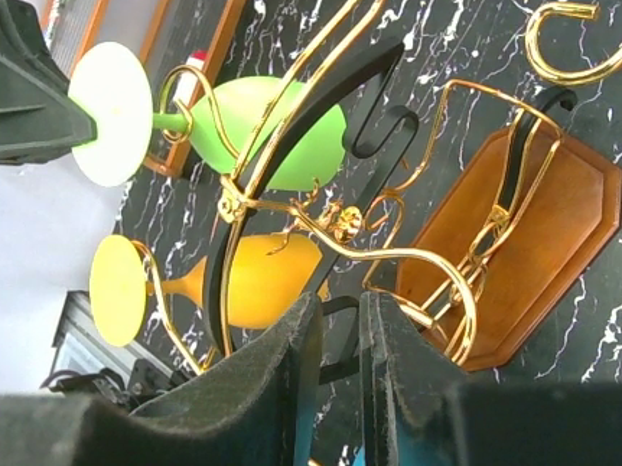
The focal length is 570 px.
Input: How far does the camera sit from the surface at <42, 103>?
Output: 33.3 centimetres
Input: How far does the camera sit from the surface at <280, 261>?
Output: 45.9 centimetres
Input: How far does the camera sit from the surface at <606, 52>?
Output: 44.1 centimetres
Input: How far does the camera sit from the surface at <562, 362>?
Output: 43.3 centimetres
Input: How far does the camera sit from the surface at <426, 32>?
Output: 56.0 centimetres
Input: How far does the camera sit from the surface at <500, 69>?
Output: 50.2 centimetres
